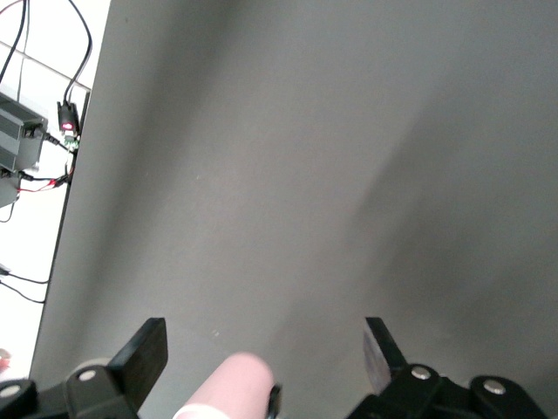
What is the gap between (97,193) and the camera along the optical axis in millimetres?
688

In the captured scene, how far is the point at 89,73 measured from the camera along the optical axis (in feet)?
1.95

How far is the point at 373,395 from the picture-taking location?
0.09 m

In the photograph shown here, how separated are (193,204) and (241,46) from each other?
0.977 ft

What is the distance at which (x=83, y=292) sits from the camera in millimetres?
806

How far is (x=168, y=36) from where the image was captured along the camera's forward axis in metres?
0.55

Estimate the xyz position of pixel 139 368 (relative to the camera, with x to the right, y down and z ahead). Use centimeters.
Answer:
(-5.2, 5.8, 12.3)

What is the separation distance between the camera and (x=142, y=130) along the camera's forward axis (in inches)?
24.29

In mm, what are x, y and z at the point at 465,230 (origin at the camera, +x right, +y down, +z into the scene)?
(325, 34, 592)

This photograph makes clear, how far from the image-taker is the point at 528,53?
0.48 meters

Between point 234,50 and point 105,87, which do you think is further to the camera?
point 105,87

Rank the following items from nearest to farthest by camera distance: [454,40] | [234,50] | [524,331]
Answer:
[454,40]
[234,50]
[524,331]

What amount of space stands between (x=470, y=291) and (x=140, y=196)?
2.187ft

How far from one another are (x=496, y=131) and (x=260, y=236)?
439mm

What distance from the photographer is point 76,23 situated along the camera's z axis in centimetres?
56.2

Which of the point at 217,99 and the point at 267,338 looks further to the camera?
the point at 267,338

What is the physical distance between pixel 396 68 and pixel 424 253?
1.074 ft

